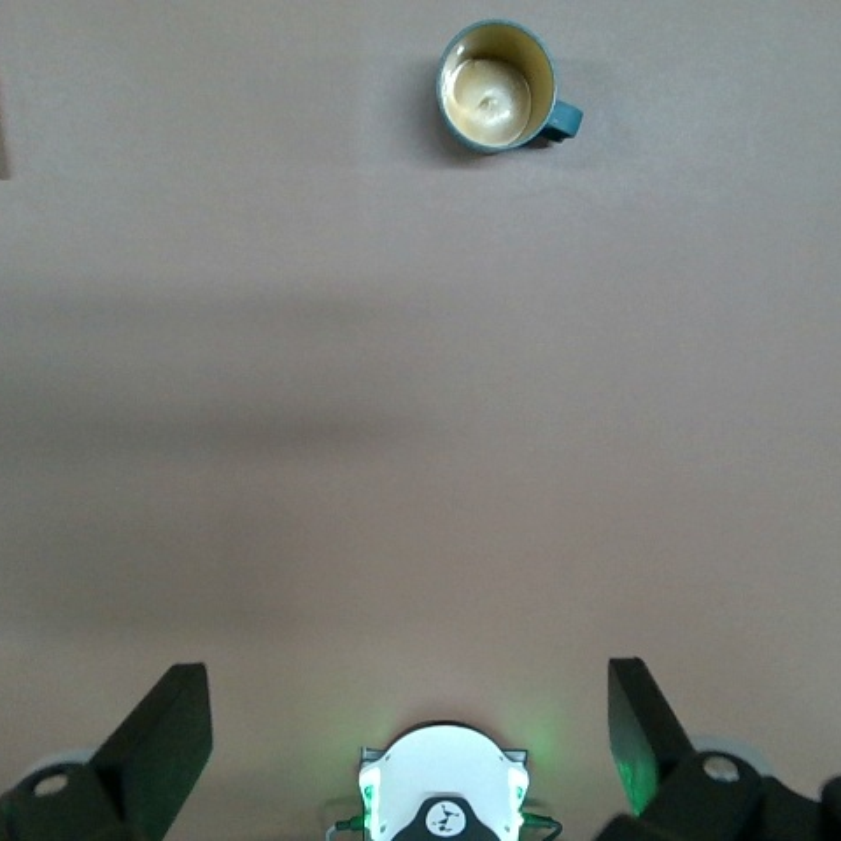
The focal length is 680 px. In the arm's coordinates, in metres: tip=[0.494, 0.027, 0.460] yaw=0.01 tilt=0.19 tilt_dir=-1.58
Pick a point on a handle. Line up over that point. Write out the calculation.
Handle: pixel (563, 123)
Going straight down, the gripper lands at: (440, 333)
Error right in the picture ≈ 0.093 m
Error up in the picture ≈ 0.164 m
Picture right, in the arm's axes = (cos(yaw), sin(yaw)) = (cos(0.01), sin(0.01)) = (1.000, 0.010)
Picture up, in the arm's axes = (-sin(yaw), cos(yaw)) = (-0.010, 1.000)
Move = error right × picture right + error up × picture up = 0.093 × (1.000, 0.010) + 0.164 × (-0.010, 1.000) = (0.091, 0.165) m
Goal = tip + move = (0.494, 0.027) + (0.091, 0.165) = (0.585, 0.192) m
Length of the move = √(0.091² + 0.165²) = 0.188 m
Lined up already (within 0.02 m)? 0.188 ≥ 0.02, so no
